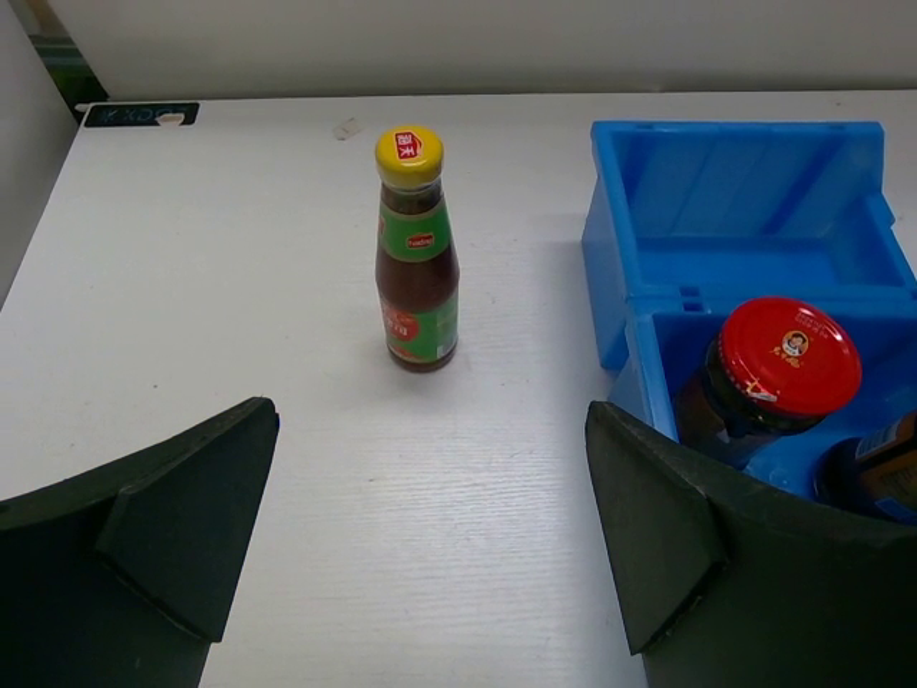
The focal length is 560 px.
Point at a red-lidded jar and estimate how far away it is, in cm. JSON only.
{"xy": [781, 369], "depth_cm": 26.6}
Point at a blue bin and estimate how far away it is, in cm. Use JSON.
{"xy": [708, 211], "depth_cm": 45.5}
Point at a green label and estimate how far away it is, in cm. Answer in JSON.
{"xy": [419, 337], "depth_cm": 37.6}
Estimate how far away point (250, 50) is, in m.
0.556
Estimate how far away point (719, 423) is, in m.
0.300
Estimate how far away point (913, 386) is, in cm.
38.2
